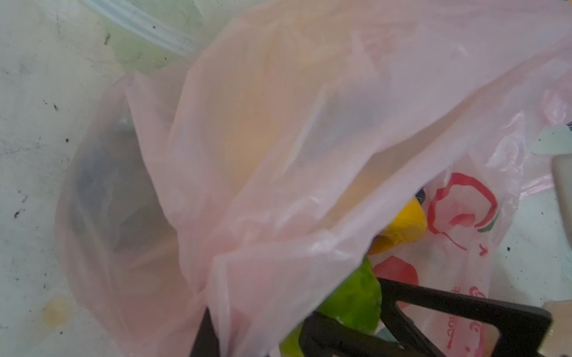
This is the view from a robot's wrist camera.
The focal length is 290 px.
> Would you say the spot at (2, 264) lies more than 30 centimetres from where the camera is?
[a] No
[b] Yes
[a] No
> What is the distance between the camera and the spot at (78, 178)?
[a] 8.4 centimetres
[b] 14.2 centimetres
[b] 14.2 centimetres
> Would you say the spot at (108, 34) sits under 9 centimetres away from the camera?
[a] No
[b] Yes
[a] No
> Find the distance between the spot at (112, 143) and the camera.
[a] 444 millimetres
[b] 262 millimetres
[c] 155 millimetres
[c] 155 millimetres
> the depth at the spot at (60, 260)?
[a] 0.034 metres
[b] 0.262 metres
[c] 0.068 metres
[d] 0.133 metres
[d] 0.133 metres
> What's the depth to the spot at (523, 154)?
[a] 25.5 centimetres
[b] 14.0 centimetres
[a] 25.5 centimetres
